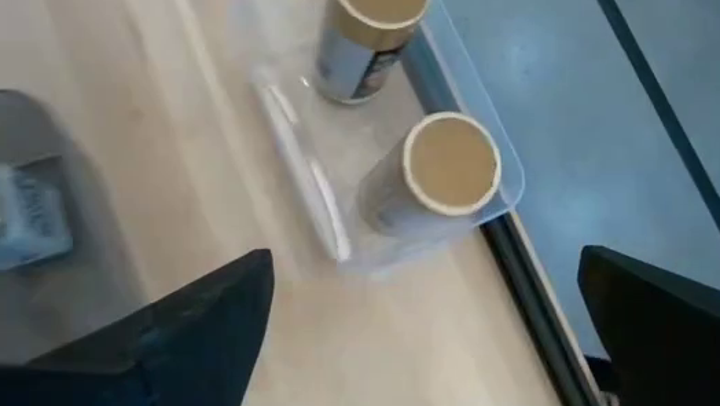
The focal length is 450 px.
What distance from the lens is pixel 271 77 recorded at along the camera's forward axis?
0.36 metres

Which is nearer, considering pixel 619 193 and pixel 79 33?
pixel 79 33

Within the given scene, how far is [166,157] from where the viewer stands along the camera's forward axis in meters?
0.34

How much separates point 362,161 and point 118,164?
18.0 cm

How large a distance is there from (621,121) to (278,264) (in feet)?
5.00

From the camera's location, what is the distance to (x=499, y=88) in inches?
55.33

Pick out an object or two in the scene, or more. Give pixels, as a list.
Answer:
- clear tray (352,248)

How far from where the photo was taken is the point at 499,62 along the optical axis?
1424 mm

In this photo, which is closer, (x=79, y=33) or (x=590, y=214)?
(x=79, y=33)

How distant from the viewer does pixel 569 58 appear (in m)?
1.48

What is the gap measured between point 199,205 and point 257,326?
0.835ft

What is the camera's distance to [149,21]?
354 millimetres

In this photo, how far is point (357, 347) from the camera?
0.33 metres

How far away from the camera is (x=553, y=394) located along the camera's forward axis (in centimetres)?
35.5

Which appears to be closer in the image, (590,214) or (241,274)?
(241,274)

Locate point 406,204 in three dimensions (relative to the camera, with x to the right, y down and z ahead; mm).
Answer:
(27, 1, 261)

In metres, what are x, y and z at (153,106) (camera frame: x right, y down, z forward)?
(-0.156, -0.073, 0.341)

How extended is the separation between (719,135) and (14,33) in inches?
77.81
